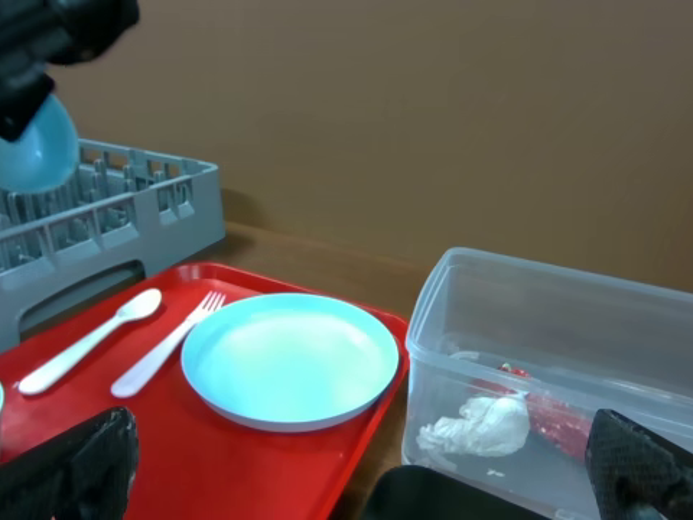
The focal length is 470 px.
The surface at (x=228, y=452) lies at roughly 32 cm from the camera.
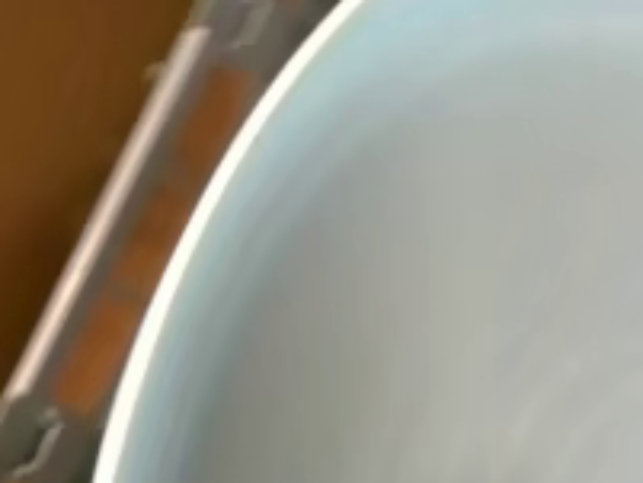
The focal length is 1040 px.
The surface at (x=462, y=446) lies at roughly 15 cm from the camera.
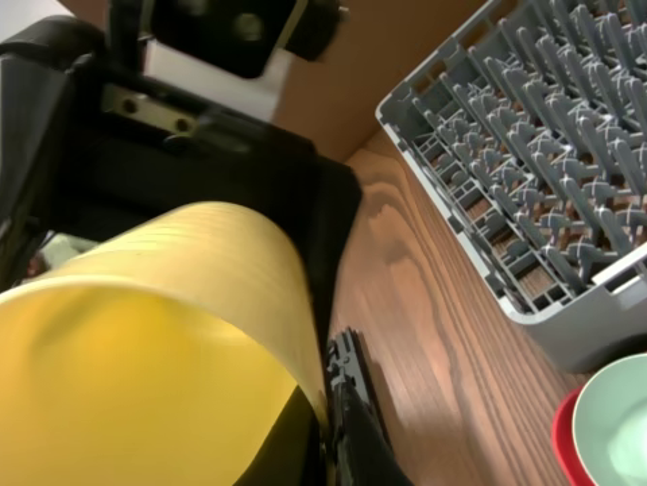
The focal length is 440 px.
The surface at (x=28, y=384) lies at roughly 10 cm from the camera.
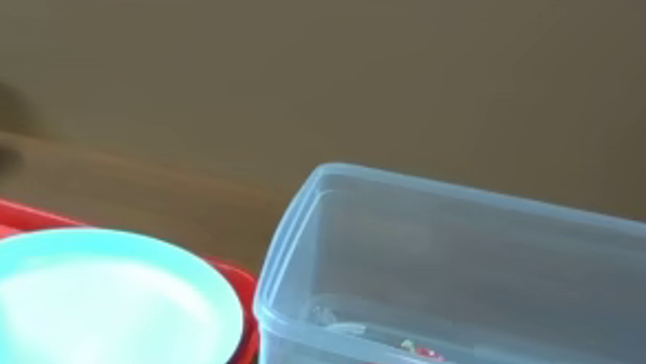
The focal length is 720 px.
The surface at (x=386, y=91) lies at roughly 59 cm from the camera.
